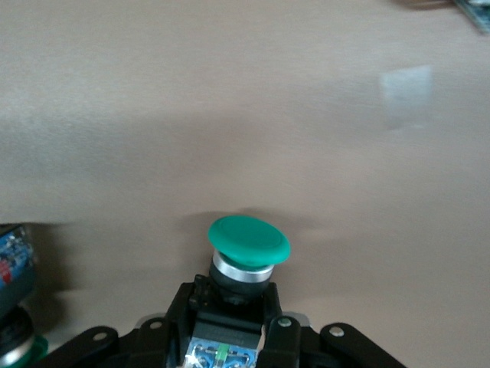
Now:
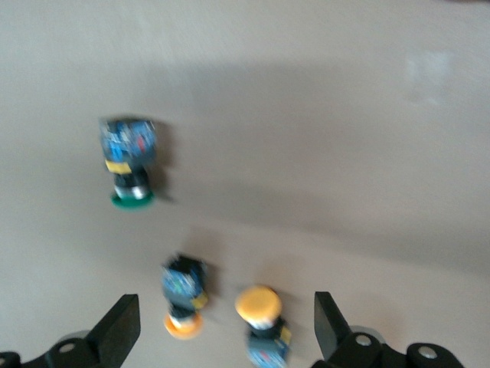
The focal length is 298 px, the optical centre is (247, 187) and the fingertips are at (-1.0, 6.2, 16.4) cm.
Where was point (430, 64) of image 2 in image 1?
[404, 83]
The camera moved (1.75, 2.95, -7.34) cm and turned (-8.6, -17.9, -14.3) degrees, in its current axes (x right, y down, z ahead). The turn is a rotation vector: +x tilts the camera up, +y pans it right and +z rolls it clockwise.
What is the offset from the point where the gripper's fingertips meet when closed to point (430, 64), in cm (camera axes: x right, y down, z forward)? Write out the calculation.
In image 1: (404, 83)
Lens distortion: small
Without the rotation = (404, 83) rotated by (8.6, 17.9, 14.3) degrees = (609, 63)
Shift in x = 609 - 430 = 179 px
Pixels from centre = 609 - 247 = 362 px
Depth = (focal length * move right - pixels from centre * move ahead) / shift = (298 * 1.75 - 362 * (-7.34)) / 179 = (521.5 - (-2657.08)) / 179 = 3178.58 / 179 = 17.8 cm
Right of the camera: about 11.1 cm
Down from the camera: about -7.4 cm
Offset = (right, down, depth) - fingertips = (11.1, -7.4, 17.8) - (-1.0, 6.2, 16.4) = (12.1, -13.6, 1.4) cm
If I closed now, would that point be between the fingertips? no
